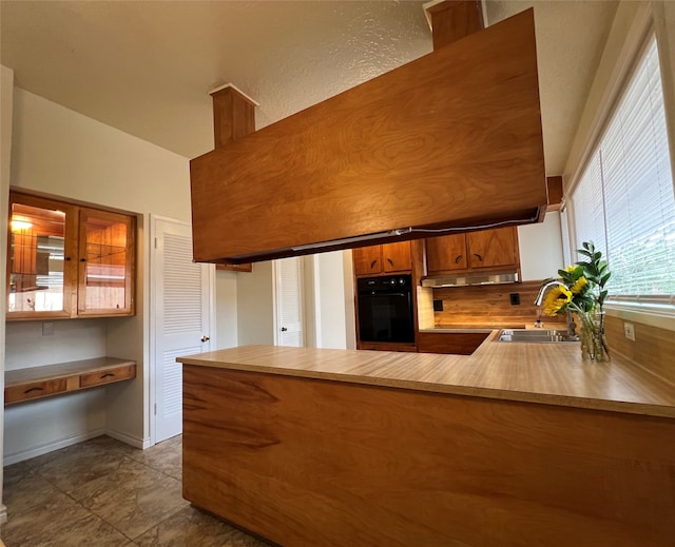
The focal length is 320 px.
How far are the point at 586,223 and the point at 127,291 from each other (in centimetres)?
380

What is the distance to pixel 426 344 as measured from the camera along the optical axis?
11.2 ft

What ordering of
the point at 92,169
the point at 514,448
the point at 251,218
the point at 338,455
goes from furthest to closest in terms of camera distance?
the point at 92,169 > the point at 251,218 > the point at 338,455 > the point at 514,448

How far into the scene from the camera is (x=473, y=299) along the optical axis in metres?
3.72

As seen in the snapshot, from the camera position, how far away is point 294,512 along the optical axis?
1516 millimetres

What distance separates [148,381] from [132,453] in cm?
58

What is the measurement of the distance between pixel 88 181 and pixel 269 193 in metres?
1.76

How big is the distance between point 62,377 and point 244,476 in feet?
5.63

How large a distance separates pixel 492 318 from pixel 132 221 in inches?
148

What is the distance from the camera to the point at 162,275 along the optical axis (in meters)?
2.97

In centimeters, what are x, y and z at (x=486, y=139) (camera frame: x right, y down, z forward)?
(57, -51, 124)

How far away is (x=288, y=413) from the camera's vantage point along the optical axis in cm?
156

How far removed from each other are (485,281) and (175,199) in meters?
3.25

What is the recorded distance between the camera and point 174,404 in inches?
120

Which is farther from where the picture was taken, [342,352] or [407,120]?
[342,352]

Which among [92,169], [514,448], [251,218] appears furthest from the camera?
[92,169]

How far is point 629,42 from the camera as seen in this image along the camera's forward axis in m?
1.32

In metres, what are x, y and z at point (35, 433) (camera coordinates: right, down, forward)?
(-2.48, 1.31, 2.66)

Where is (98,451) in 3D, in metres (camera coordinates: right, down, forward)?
(-2.01, 1.50, 2.74)

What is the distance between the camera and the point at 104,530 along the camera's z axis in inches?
69.2

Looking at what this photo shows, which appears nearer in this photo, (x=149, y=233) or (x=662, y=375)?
(x=662, y=375)

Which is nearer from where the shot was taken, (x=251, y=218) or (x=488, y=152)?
(x=488, y=152)

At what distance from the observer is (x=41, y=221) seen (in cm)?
240
